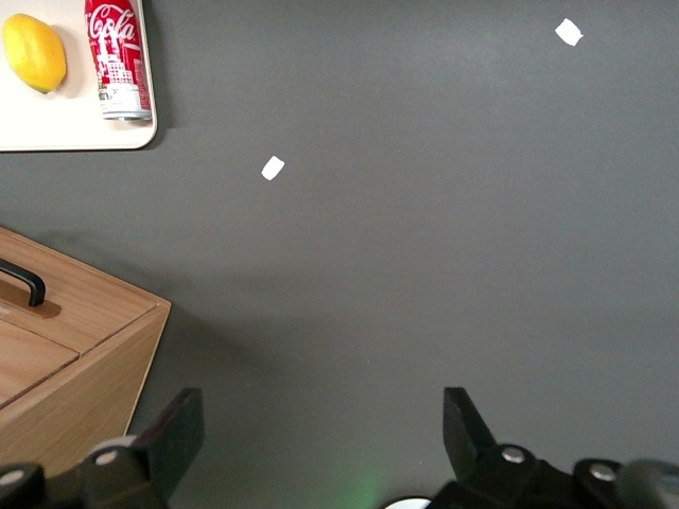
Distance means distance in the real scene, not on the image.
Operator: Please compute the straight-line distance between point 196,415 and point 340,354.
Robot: 44.3 cm
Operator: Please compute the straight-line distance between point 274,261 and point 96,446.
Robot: 32.3 cm
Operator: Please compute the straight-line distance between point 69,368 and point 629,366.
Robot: 67.0 cm
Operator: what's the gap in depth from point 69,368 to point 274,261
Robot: 15.7 cm
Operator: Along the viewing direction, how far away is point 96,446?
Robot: 51.0 cm
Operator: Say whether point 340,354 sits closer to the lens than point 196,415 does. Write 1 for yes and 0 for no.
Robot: 0
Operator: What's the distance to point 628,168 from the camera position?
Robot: 48.6 cm
